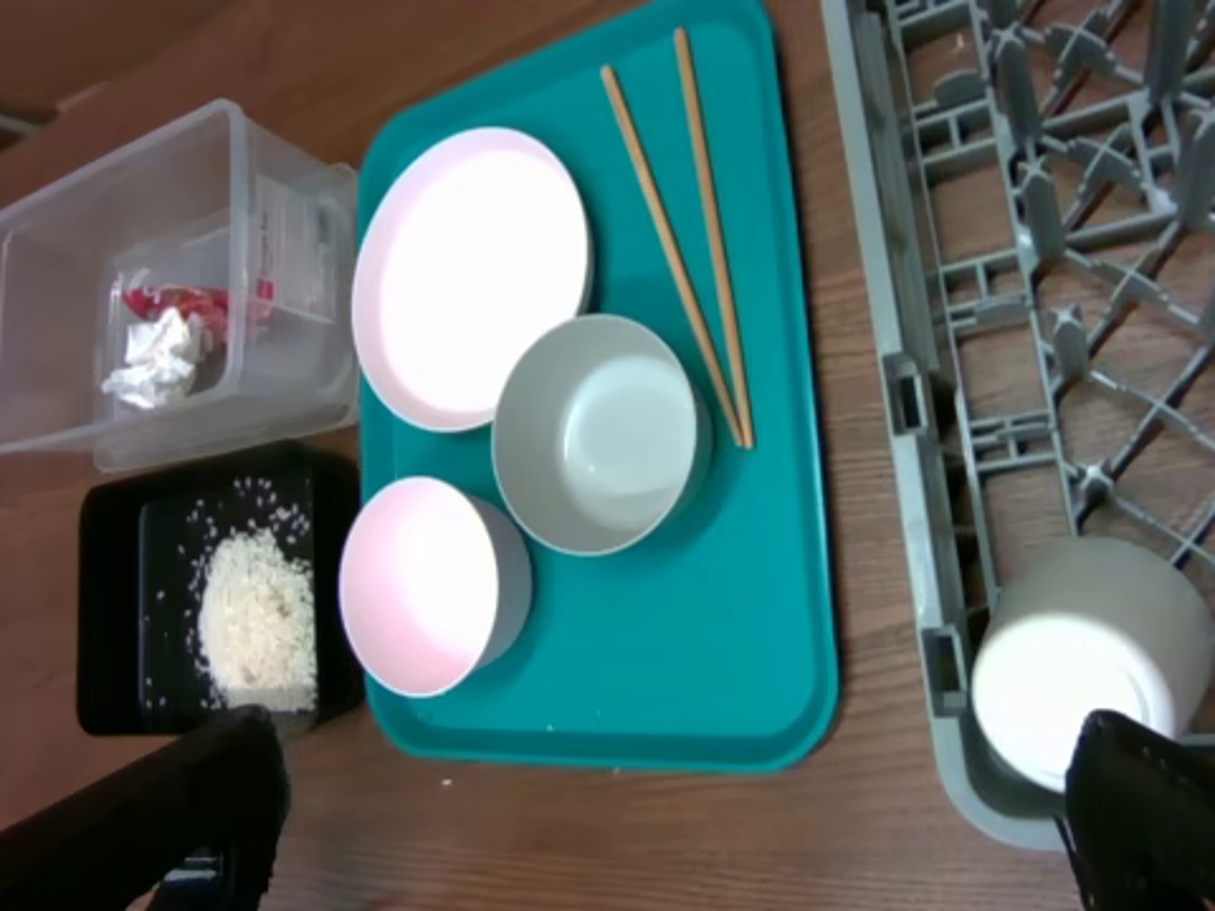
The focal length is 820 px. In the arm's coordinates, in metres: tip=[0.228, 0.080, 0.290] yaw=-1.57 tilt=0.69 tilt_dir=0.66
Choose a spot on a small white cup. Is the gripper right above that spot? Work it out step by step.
Small white cup: at (1099, 641)
Going straight down, the gripper lands at: (948, 612)
Error right in the picture ~ 0.045 m
Error up in the picture ~ -0.005 m
Picture right, in the arm's axes = (cos(yaw), sin(yaw)) = (cos(-1.57), sin(-1.57)) = (0.001, -1.000)
Picture up, in the arm's axes = (-sin(yaw), cos(yaw)) = (1.000, 0.001)
Move = error right * picture right + error up * picture up = 0.045 * (0.001, -1.000) + (-0.005) * (1.000, 0.001) = (-0.005, -0.045) m
Goal = tip + move = (0.228, 0.080) + (-0.005, -0.045) = (0.223, 0.035) m
Length of the move = sqrt((-0.005)**2 + (-0.045)**2) = 0.045 m
Lined up (within 0.02 m)? 0.045 >= 0.02, so no
